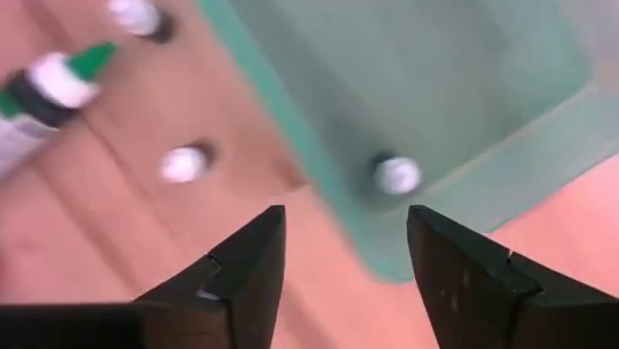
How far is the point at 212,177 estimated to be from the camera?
232 mm

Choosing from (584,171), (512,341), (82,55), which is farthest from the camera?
(584,171)

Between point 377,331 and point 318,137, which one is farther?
point 377,331

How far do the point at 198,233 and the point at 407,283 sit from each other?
0.136m

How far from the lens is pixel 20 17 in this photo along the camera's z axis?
0.216 meters

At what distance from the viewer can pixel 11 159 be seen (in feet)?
0.659

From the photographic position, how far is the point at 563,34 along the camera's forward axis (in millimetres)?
214

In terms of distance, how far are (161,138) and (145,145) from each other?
0.42 inches

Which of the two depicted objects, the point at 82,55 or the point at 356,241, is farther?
the point at 356,241

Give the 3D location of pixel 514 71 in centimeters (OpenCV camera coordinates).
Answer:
(12.2, -6.2, 21.8)

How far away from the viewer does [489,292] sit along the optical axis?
0.070 meters

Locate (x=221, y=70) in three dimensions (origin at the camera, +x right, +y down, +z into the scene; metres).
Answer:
(-0.051, -0.061, 0.220)

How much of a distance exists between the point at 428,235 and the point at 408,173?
0.107m

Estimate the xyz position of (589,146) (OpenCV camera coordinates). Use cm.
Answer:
(17.3, -1.7, 22.6)

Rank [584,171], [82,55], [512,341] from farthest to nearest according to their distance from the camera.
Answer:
[584,171], [82,55], [512,341]

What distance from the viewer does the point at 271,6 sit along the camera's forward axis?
213 mm

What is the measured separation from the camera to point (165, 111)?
0.225 meters

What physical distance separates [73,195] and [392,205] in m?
0.196

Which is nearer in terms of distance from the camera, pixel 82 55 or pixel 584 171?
pixel 82 55

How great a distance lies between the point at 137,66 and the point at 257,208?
109 mm

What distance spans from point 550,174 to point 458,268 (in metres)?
0.191

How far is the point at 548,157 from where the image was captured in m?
0.228

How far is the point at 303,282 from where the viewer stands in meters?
0.243
